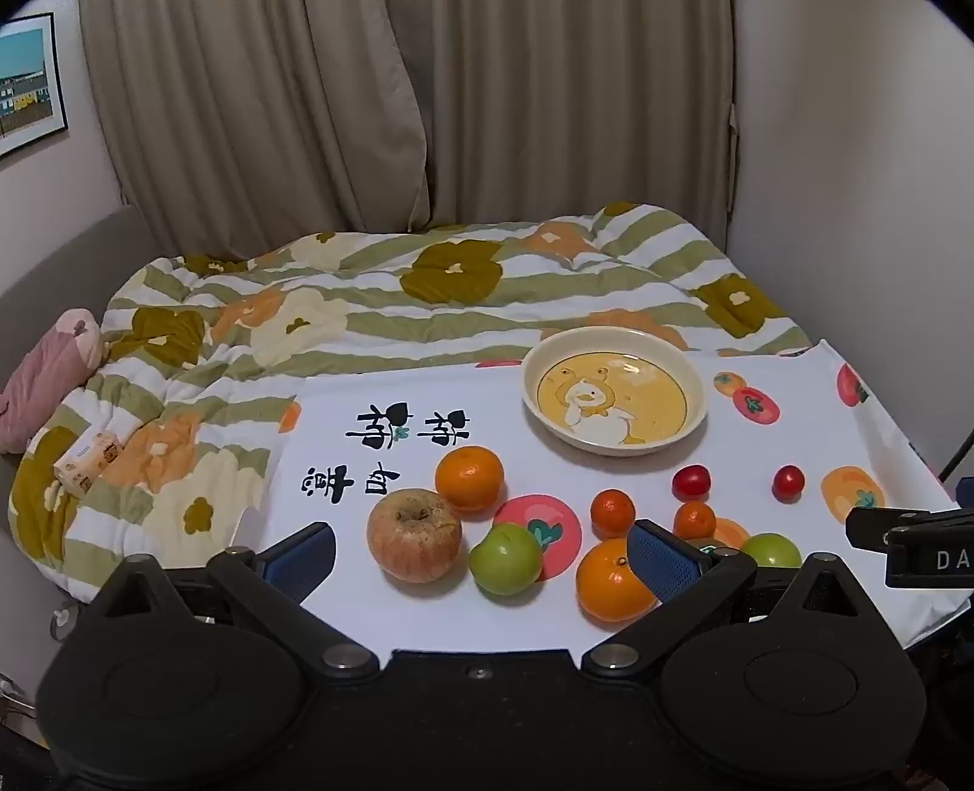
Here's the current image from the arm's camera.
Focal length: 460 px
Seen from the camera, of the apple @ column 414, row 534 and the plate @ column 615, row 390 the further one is the plate.
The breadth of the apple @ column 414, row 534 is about 7 centimeters.
